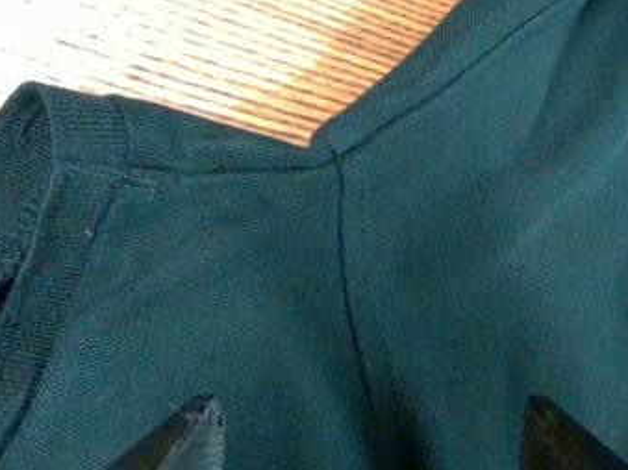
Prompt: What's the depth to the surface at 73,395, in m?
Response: about 0.140 meters

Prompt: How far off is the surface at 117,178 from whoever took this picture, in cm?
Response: about 13.8 centimeters

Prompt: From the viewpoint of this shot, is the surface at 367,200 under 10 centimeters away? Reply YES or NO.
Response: NO

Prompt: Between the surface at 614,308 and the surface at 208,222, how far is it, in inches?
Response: about 4.9 inches

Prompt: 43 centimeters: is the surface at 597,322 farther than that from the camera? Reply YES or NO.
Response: NO

